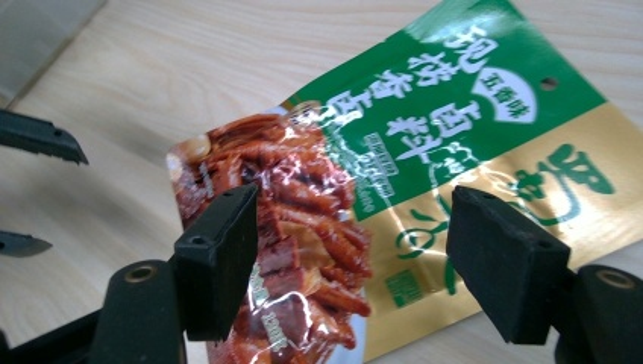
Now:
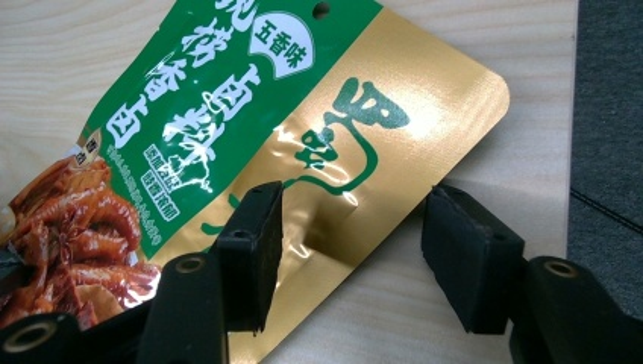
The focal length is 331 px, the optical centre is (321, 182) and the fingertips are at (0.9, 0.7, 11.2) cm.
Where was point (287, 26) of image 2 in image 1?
[515, 84]
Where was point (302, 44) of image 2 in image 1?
[527, 103]
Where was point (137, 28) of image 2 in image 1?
[353, 31]
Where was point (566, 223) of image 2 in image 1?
out of view
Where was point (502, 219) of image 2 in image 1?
out of view
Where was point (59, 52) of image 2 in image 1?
[271, 25]
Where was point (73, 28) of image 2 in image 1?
[288, 10]
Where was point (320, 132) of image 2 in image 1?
[532, 174]
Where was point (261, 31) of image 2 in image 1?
[488, 79]
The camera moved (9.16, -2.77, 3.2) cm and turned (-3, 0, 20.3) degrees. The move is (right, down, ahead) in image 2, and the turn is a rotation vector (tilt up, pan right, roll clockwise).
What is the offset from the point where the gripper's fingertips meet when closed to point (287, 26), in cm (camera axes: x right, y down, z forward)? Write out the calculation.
In image 1: (515, 84)
Lens distortion: small
Corrected for the turn = (515, 84) rotated by (3, 0, -20.3) degrees = (469, 2)
Disparity in x = 469 − 287 = 182 px
Pixels from centre = 469 − 321 = 148 px
Depth = (focal length × move right − pixels from centre × move ahead) ÷ disparity = (331 × 9.16 − 148 × 3.2) ÷ 182 = (3031.96 − 473.6) ÷ 182 = 2558.36 ÷ 182 = 14.1 cm
Right of the camera = (x − centre x) × depth ÷ focal length = (287 − 321) × 14.1 ÷ 331 = -1.4 cm
Down from the camera = (y − centre y) × depth ÷ focal length = (26 − 182) × 14.1 ÷ 331 = -6.6 cm
Offset = (right, down, depth) − fingertips = (-1.4, -6.6, 14.1) − (0.9, 0.7, 11.2) = (-2.3, -7.3, 2.9) cm
Would the fingertips close on that exact spot? no
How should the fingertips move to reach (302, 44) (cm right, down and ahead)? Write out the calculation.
In image 1: (527, 103)
Lens distortion: small
Corrected for the turn = (527, 103) rotated by (3, 0, -20.3) degrees = (487, 16)
Disparity in x = 487 − 302 = 185 px
Pixels from centre = 487 − 321 = 166 px
Depth = (focal length × move right − pixels from centre × move ahead) ÷ disparity = (331 × 9.16 − 166 × 3.2) ÷ 185 = (3031.96 − 531.2) ÷ 185 = 2500.76 ÷ 185 = 13.5 cm
Right of the camera = (x − centre x) × depth ÷ focal length = (302 − 321) × 13.5 ÷ 331 = -0.8 cm
Down from the camera = (y − centre y) × depth ÷ focal length = (44 − 182) × 13.5 ÷ 331 = -5.6 cm
Offset = (right, down, depth) − fingertips = (-0.8, -5.6, 13.5) − (0.9, 0.7, 11.2) = (-1.7, -6.3, 2.3) cm
Would the fingertips close on that exact spot? no
